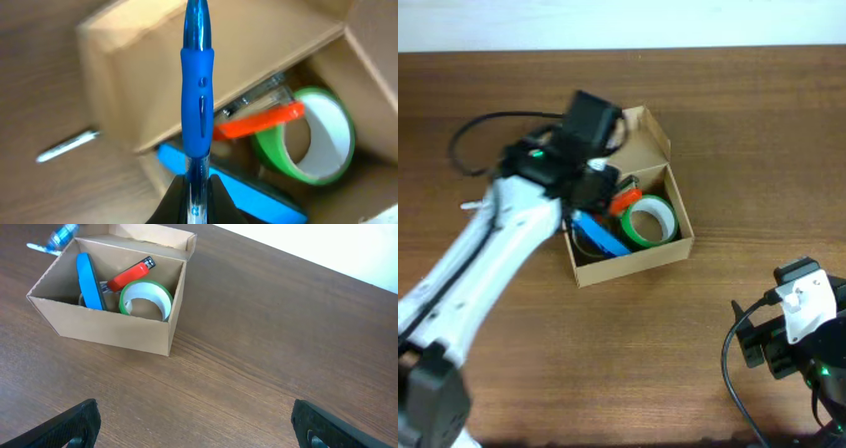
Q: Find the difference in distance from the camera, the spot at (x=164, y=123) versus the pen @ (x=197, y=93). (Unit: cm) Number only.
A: 7.9
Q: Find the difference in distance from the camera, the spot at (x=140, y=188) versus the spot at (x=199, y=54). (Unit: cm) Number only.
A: 18.5
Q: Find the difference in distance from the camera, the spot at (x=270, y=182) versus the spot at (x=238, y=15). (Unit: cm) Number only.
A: 4.2
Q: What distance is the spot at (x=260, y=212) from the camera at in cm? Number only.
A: 17.7
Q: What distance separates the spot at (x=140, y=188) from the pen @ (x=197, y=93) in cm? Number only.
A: 22.5
